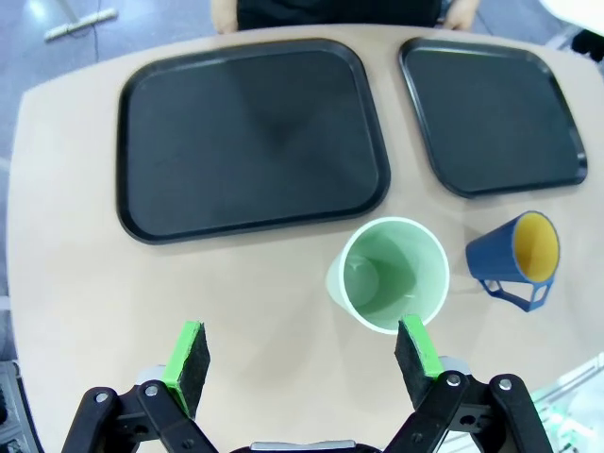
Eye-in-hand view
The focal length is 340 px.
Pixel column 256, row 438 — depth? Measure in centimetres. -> 35.9 cm.
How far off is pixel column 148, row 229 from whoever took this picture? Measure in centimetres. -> 39.1 cm.
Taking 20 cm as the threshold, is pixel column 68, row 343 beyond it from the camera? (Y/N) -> Y.
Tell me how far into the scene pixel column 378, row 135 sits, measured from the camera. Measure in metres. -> 0.416 m.
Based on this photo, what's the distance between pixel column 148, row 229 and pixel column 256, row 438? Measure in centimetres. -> 28.6 cm.
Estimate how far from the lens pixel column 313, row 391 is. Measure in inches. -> 14.7 in.
